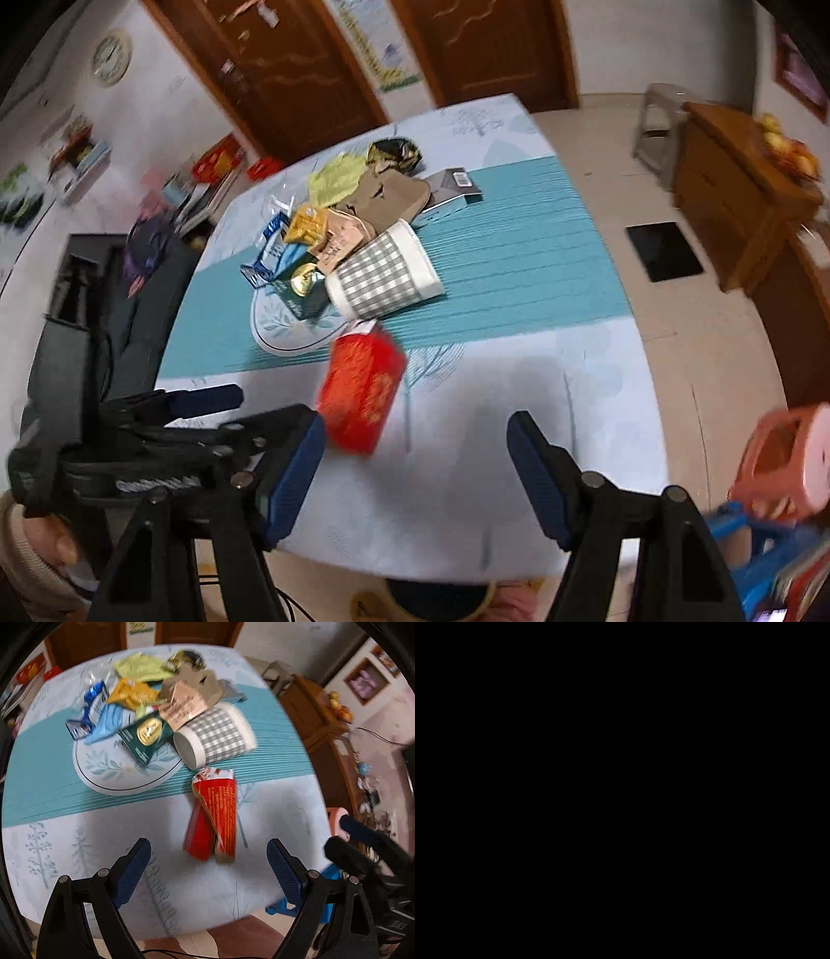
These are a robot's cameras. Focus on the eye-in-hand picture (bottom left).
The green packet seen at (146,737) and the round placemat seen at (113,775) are 6.8 cm apart.
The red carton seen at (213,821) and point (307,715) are 115.5 cm apart.
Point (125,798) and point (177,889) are 12.4 cm apart.
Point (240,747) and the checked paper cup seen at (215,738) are 3.4 cm apart.
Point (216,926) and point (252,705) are 36.6 cm apart.
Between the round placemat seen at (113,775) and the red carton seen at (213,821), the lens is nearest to the red carton.
